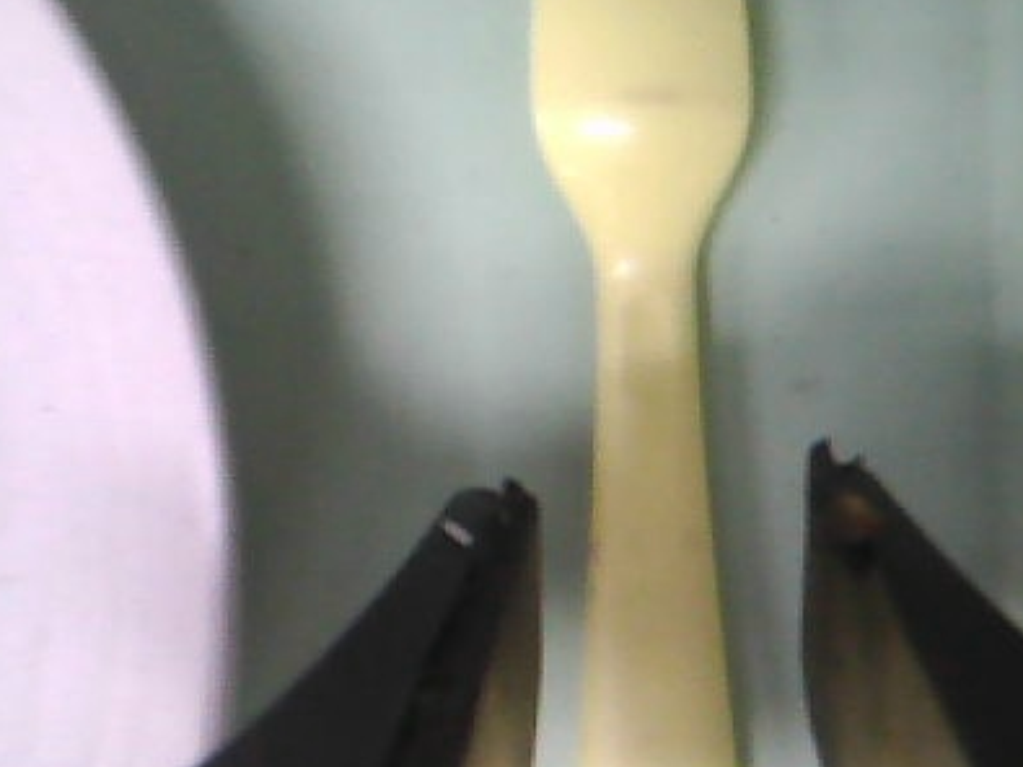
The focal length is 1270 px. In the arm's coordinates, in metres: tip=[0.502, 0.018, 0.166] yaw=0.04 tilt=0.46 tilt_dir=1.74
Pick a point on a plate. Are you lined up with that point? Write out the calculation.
Plate: at (24, 524)
Where the gripper would land: (690, 527)
Gap right in the picture ≈ -0.081 m
Gap up in the picture ≈ 0.001 m
Picture right, in the arm's axes = (cos(yaw), sin(yaw)) = (cos(0.04), sin(0.04)) = (0.999, 0.040)
Picture up, in the arm's axes = (-sin(yaw), cos(yaw)) = (-0.040, 0.999)
Move = gap right × picture right + gap up × picture up = -0.081 × (0.999, 0.040) + 0.001 × (-0.040, 0.999) = (-0.081, -0.002) m
Target = tip + move = (0.502, 0.018) + (-0.081, -0.002) = (0.421, 0.016) m
Distance to move = √((-0.081)² + (-0.002)²) = 0.081 m
Lined up (within 0.02 m)? 0.081 ≥ 0.02, so no
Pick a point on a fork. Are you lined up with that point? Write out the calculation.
Fork: at (640, 91)
Where the gripper would land: (690, 527)
Gap right in the picture ≈ -0.004 m
Gap up in the picture ≈ 0.051 m
Picture right, in the arm's axes = (cos(yaw), sin(yaw)) = (cos(0.04), sin(0.04)) = (0.999, 0.040)
Picture up, in the arm's axes = (-sin(yaw), cos(yaw)) = (-0.040, 0.999)
Move = gap right × picture right + gap up × picture up = -0.004 × (0.999, 0.040) + 0.051 × (-0.040, 0.999) = (-0.006, 0.051) m
Target = tip + move = (0.502, 0.018) + (-0.006, 0.051) = (0.496, 0.069) m
Distance to move = √((-0.006)² + 0.051²) = 0.051 m
Lined up (within 0.02 m)? 0.051 ≥ 0.02, so no
